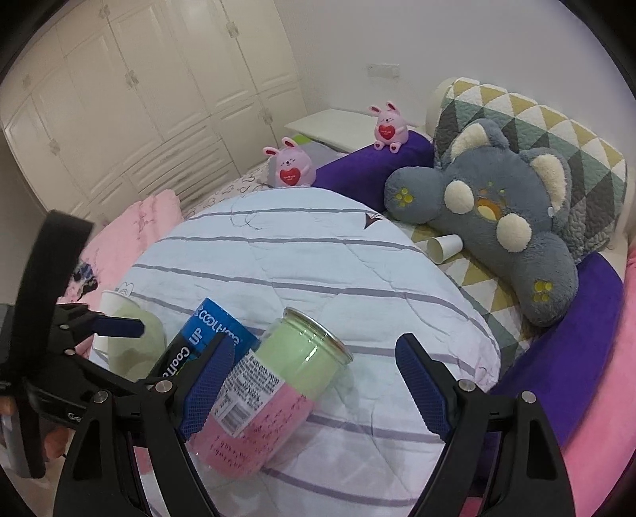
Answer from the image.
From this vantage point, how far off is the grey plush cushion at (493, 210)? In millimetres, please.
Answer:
471 millimetres.
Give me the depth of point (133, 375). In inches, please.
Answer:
Point (133, 375) sits about 7.3 inches away.
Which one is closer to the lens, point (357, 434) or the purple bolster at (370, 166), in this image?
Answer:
Point (357, 434) is closer to the camera.
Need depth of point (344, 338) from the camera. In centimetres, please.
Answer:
Around 21.6 centimetres.
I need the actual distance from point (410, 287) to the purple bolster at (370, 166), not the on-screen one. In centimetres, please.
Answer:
Roughly 55.2 centimetres in a straight line.
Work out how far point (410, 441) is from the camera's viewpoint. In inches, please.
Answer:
I'd say 5.6 inches.
